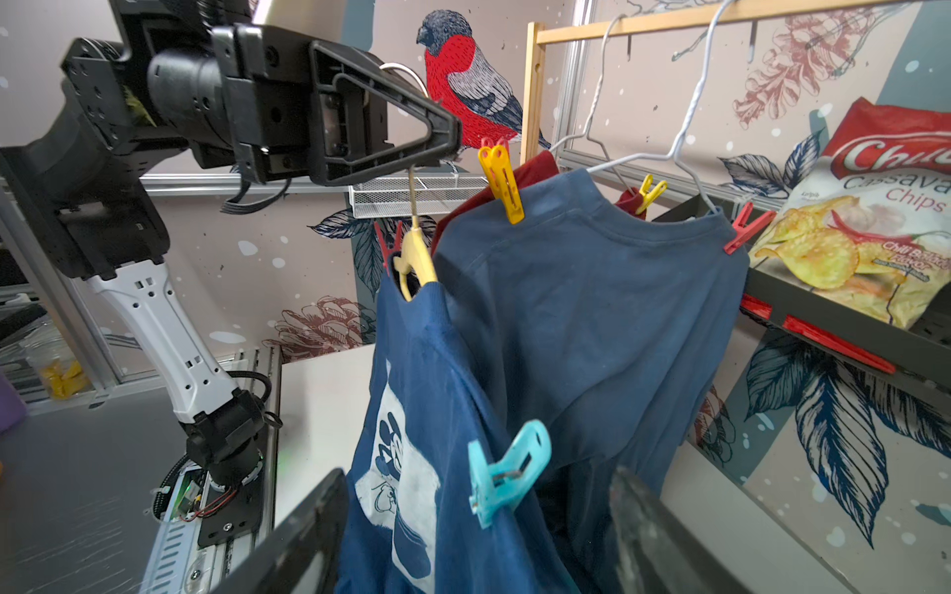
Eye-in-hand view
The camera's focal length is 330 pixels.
The yellow clip located at [493, 157] is offset from the blue t-shirt located at [421, 438], in the camera's directions, by 1.9 in to the right, 7.1 in up and 0.5 in forward.
Vertical direction of the blue t-shirt located at [421, 438] from the red plastic clothespin located at [744, 229] in the frame: down
To place the yellow clip located at [493, 157] at the red plastic clothespin located at [744, 229], the robot would have to move it horizontally to the right in the image.
the blue t-shirt located at [421, 438] is the destination; in depth from the camera, the red plastic clothespin located at [744, 229] goes closer
